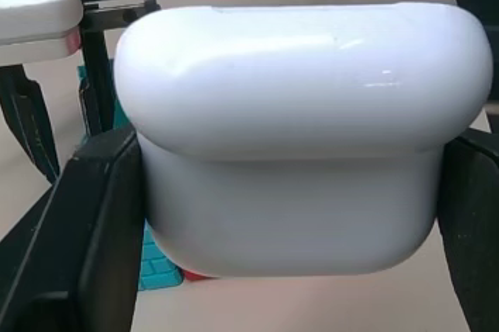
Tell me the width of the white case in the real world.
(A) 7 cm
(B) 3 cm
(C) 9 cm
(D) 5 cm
D
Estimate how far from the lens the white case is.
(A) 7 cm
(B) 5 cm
A
